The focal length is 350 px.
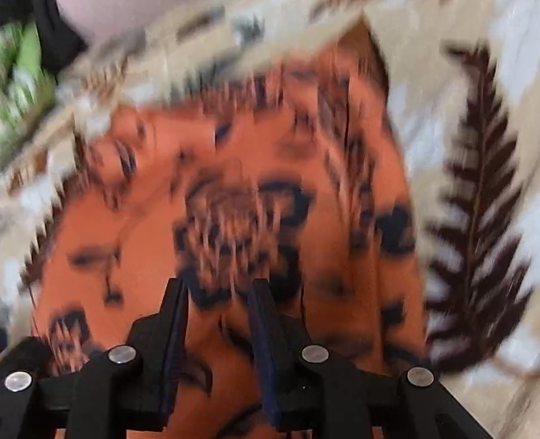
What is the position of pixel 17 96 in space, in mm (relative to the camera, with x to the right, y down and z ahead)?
(-366, -179, 390)

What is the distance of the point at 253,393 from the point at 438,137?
0.559 feet

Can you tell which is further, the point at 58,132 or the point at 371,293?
the point at 58,132

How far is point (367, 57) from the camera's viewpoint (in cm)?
23.9

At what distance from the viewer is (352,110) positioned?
0.565ft

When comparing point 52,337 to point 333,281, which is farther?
point 52,337

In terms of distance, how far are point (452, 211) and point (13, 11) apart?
2.242ft

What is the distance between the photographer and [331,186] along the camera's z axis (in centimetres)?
15.5

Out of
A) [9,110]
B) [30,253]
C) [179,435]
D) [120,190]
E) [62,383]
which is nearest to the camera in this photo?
[62,383]

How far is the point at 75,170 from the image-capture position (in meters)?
0.348

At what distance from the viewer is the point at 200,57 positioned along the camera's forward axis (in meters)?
0.332

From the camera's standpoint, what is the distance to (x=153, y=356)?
0.079m

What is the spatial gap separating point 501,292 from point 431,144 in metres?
0.095

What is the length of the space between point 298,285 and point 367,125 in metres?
0.087

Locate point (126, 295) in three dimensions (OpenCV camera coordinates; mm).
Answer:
(-73, 40, 166)

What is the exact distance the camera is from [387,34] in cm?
23.7

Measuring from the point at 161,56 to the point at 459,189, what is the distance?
358 mm

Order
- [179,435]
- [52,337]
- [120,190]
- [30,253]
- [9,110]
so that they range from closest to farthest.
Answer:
[179,435], [52,337], [120,190], [30,253], [9,110]

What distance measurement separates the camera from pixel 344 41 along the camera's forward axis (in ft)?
0.837

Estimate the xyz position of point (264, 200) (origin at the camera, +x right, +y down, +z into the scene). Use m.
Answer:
(-0.002, -0.009, 0.164)

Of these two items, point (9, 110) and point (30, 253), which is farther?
point (9, 110)

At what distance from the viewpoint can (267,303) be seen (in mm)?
98

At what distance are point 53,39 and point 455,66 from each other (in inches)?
21.19
